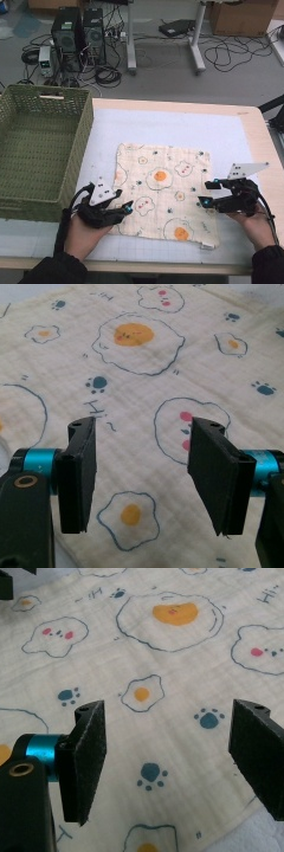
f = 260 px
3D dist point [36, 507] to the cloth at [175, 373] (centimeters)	16.0
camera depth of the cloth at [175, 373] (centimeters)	19.7
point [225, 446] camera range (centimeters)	8.1
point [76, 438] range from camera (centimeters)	8.2
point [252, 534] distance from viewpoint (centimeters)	11.1
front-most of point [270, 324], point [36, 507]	point [36, 507]
